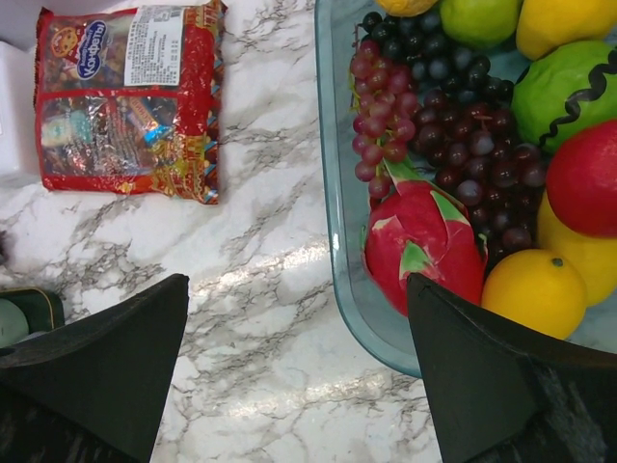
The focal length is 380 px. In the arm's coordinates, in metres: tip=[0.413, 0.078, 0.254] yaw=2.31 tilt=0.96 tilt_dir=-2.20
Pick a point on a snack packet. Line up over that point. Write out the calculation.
Snack packet: pixel (129, 79)
Going straight down, the gripper lands at: (358, 269)
Gap right in the image ~ -0.240 m
Gap up in the image ~ 0.197 m
Image right, in the arm's axes = (cos(yaw), sin(yaw)) = (cos(2.31), sin(2.31)) = (-0.674, 0.739)
Image up, in the arm's axes = (-sin(yaw), cos(yaw)) = (-0.739, -0.674)
Move = gap right * image right + gap up * image up = -0.240 * (-0.674, 0.739) + 0.197 * (-0.739, -0.674) = (0.016, -0.310) m
Goal = tip + move = (0.413, 0.078) + (0.016, -0.310) = (0.429, -0.232) m
Length of the move = sqrt(0.016**2 + (-0.310)**2) = 0.310 m
Lined up already (within 0.02 m)? 0.310 >= 0.02, so no
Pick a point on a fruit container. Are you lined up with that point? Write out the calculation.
Fruit container: pixel (378, 327)
Going straight down, the gripper lands at: (358, 269)
Gap right in the image ~ 0.015 m
Gap up in the image ~ -0.046 m
Image right, in the arm's axes = (cos(yaw), sin(yaw)) = (cos(2.31), sin(2.31)) = (-0.674, 0.739)
Image up, in the arm's axes = (-sin(yaw), cos(yaw)) = (-0.739, -0.674)
Move = gap right * image right + gap up * image up = 0.015 * (-0.674, 0.739) + (-0.046) * (-0.739, -0.674) = (0.024, 0.042) m
Goal = tip + move = (0.413, 0.078) + (0.024, 0.042) = (0.437, 0.120) m
Length of the move = sqrt(0.024**2 + 0.042**2) = 0.048 m
Lined up (within 0.02 m)? 0.048 >= 0.02, so no
